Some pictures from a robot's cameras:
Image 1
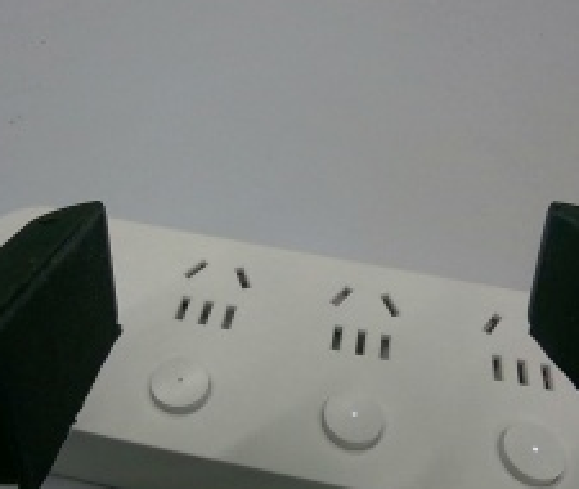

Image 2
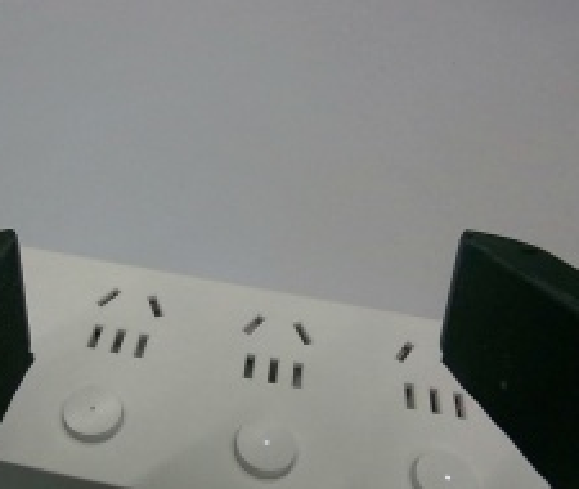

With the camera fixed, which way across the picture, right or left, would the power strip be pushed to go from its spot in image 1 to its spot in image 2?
left
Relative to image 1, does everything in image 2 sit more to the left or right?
left
